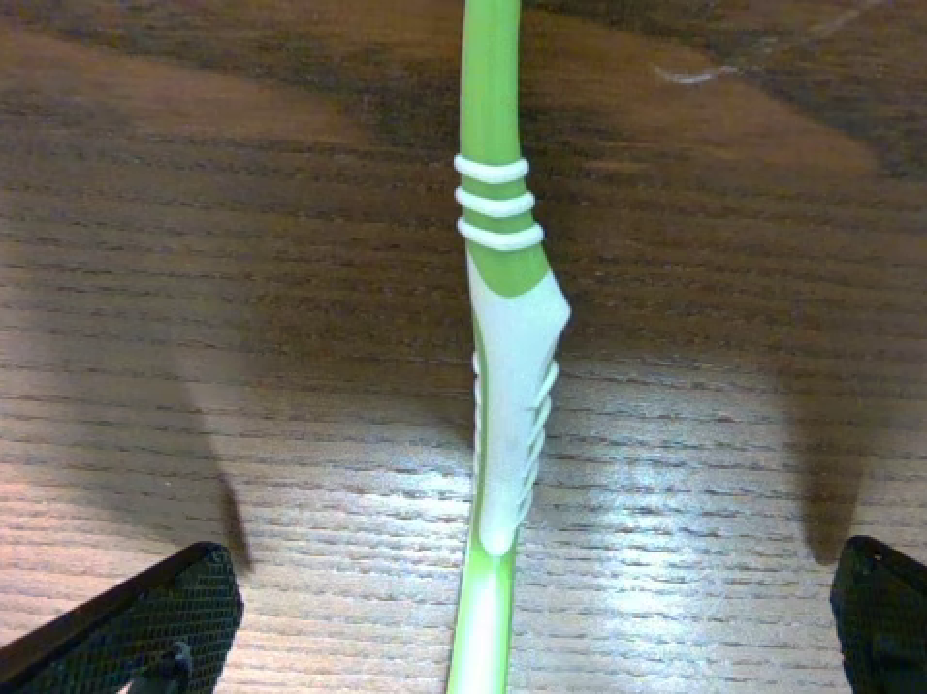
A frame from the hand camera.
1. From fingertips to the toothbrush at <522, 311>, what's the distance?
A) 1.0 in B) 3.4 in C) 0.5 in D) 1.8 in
D
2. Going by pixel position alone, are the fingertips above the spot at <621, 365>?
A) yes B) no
B
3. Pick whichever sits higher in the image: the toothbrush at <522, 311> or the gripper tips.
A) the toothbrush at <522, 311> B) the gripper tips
A
